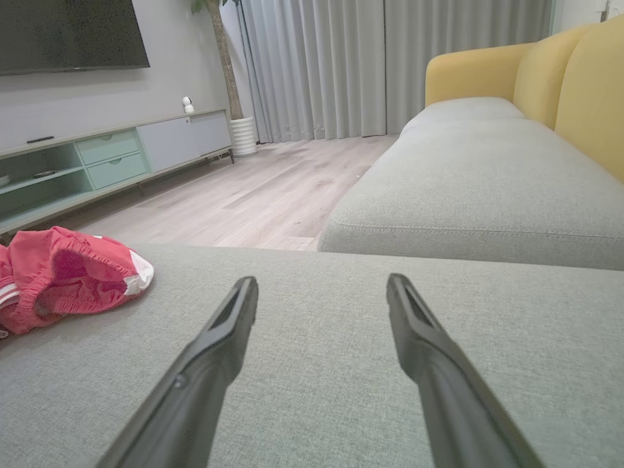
**Question:** what is distance of the low TV cabinet @ x=77, y=169 to the camera
Round it.
**Answer:** ~1.9 meters

**Question:** depth of the spot at x=363, y=58
Round it.
**Answer:** ~3.4 meters

**Question:** Give me the range from the camera to the spot at x=351, y=418. Round it.
**Answer:** ~0.2 meters

**Question:** What's the z-distance of the spot at x=240, y=104 from the camera? Round it.
**Answer:** ~3.7 meters

**Question:** Say the depth of the spot at x=240, y=145. Round it.
**Answer:** ~3.4 meters

**Question:** Depth-wise, which is further back, the spot at x=108, y=84 or the spot at x=11, y=121?
**Answer:** The spot at x=108, y=84

**Question:** So is the spot at x=589, y=344 further from the camera than 0.13 meters, would you say? (Y/N)
**Answer:** Y

